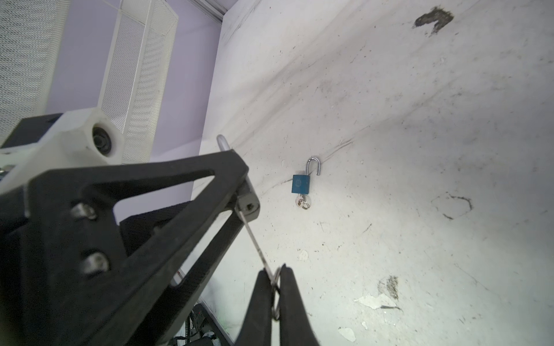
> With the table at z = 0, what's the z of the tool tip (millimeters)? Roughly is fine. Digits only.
147
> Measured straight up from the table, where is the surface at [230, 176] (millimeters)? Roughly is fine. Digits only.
171
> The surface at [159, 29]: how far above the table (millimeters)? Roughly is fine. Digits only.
164
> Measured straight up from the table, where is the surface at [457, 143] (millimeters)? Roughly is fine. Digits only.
0
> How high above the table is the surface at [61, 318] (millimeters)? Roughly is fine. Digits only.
218
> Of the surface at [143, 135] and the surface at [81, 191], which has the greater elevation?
surface at [81, 191]
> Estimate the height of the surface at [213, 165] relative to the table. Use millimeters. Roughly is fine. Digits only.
177
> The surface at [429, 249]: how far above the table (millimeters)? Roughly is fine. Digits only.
0
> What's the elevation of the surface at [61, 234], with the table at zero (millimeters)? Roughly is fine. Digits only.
222
